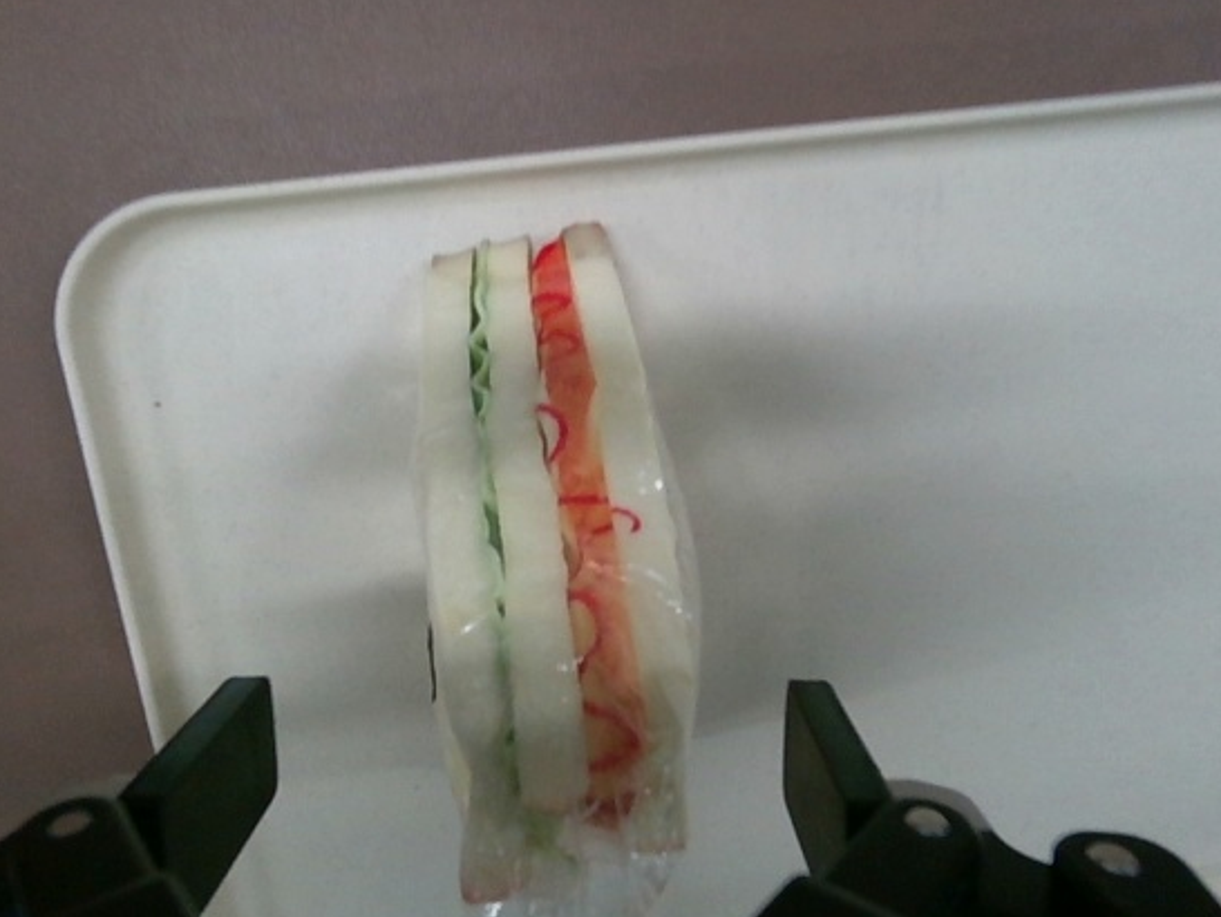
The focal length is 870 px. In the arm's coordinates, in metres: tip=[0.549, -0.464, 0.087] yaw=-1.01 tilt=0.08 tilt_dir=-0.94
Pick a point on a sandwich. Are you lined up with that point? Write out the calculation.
Sandwich: at (549, 560)
Going straight down, the gripper lands at: (536, 692)
Error right in the picture: about 0.003 m
Error up in the picture: about 0.024 m
Picture right, in the arm's axes = (cos(yaw), sin(yaw)) = (cos(-1.01), sin(-1.01)) = (0.532, -0.847)
Picture up, in the arm's axes = (-sin(yaw), cos(yaw)) = (0.847, 0.532)
Move = error right * picture right + error up * picture up = 0.003 * (0.532, -0.847) + 0.024 * (0.847, 0.532) = (0.022, 0.010) m
Target = tip + move = (0.549, -0.464) + (0.022, 0.010) = (0.571, -0.454) m
Distance to move = sqrt(0.022^2 + 0.010^2) = 0.024 m
Lined up (within 0.02 m)? 0.024 >= 0.02, so no
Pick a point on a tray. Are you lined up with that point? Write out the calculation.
Tray: at (998, 428)
Going straight down, the gripper lands at: (536, 692)
Error right in the picture: about 0.135 m
Error up in the picture: about 0.032 m
Picture right, in the arm's axes = (cos(yaw), sin(yaw)) = (cos(-1.01), sin(-1.01)) = (0.532, -0.847)
Picture up, in the arm's axes = (-sin(yaw), cos(yaw)) = (0.847, 0.532)
Move = error right * picture right + error up * picture up = 0.135 * (0.532, -0.847) + 0.032 * (0.847, 0.532) = (0.099, -0.097) m
Target = tip + move = (0.549, -0.464) + (0.099, -0.097) = (0.648, -0.561) m
Distance to move = sqrt(0.099^2 + (-0.097)^2) = 0.139 m
Lined up (within 0.02 m)? 0.139 >= 0.02, so no
